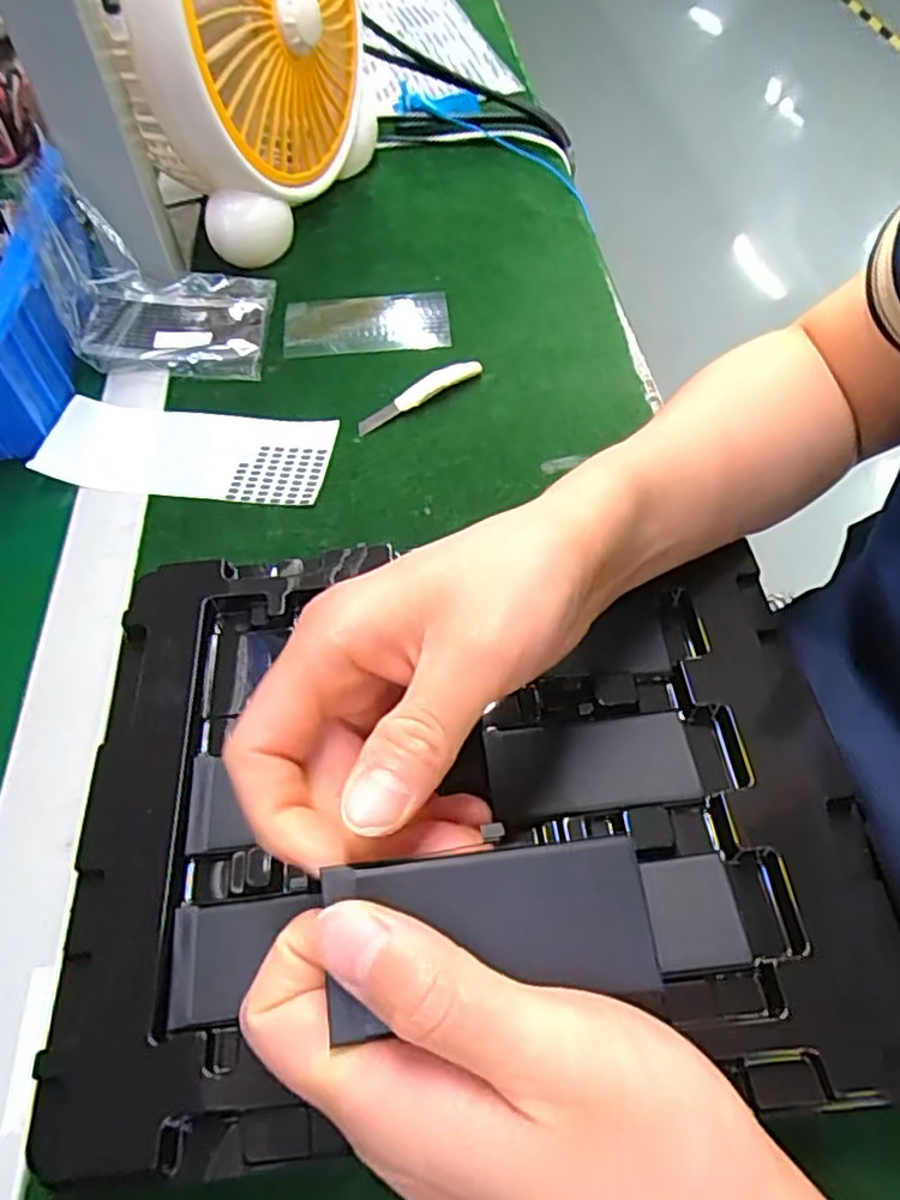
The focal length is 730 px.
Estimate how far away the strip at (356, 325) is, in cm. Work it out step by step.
Edges: (283, 330), (449, 320)
Real size across the view ≈ 11.2 cm
Apparent size = sqrt((449 - 283)^2 + (330 - 320)^2) = 166 px
Distance from the camera = focal length * real size / apparent size = 730 * 11.2 / 166 = 49.3 cm
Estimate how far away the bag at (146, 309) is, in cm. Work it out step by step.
Edges: (38, 248), (261, 365)
Real size across the view ≈ 15.4 cm
Apparent size = sqrt((261 - 38)^2 + (365 - 248)^2) = 252 px
Distance from the camera = focal length * real size / apparent size = 730 * 15.4 / 252 = 44.6 cm
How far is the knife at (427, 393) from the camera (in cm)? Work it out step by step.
Edges: (358, 425), (480, 362)
Real size across the view ≈ 8.3 cm
Apparent size = sqrt((480 - 358)^2 + (425 - 362)^2) = 137 px
Distance from the camera = focal length * real size / apparent size = 730 * 8.3 / 137 = 44.2 cm
